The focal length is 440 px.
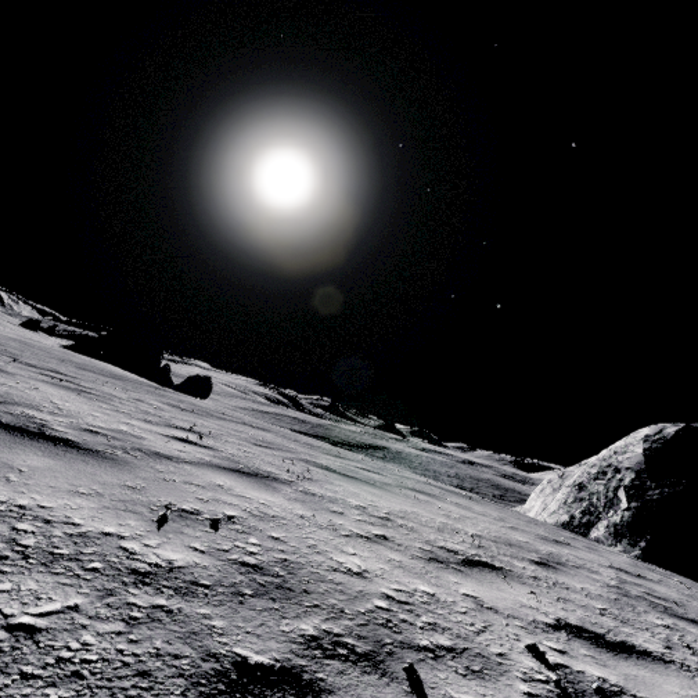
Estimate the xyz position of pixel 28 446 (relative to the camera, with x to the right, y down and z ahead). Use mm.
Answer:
(-2118, 648, 2892)

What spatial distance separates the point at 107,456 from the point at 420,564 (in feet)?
7.76

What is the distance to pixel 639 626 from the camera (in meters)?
3.30

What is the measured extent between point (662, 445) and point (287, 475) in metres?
12.4

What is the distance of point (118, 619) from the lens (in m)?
1.38

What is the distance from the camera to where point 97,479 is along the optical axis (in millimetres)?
2653

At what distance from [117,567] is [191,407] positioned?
8543mm

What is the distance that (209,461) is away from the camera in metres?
4.28

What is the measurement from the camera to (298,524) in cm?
307

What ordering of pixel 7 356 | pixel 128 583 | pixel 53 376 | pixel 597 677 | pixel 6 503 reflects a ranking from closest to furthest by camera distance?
pixel 128 583 < pixel 6 503 < pixel 597 677 < pixel 53 376 < pixel 7 356

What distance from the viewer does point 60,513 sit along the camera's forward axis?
2022 millimetres

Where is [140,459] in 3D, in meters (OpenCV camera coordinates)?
(-1.64, 0.87, 3.48)

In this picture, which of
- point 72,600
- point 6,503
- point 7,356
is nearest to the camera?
point 72,600

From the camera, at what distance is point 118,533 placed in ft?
6.55

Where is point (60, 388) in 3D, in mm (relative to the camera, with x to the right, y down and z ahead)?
(-4160, 577, 6288)

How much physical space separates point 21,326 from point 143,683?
51.2 meters

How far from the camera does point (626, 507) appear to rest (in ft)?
38.4

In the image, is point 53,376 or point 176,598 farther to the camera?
point 53,376

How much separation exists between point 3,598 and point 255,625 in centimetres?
78

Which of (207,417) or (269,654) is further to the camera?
(207,417)

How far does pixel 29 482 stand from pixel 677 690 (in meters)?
3.40

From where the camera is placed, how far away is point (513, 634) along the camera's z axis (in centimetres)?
229

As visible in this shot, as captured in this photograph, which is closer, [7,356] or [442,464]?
[7,356]
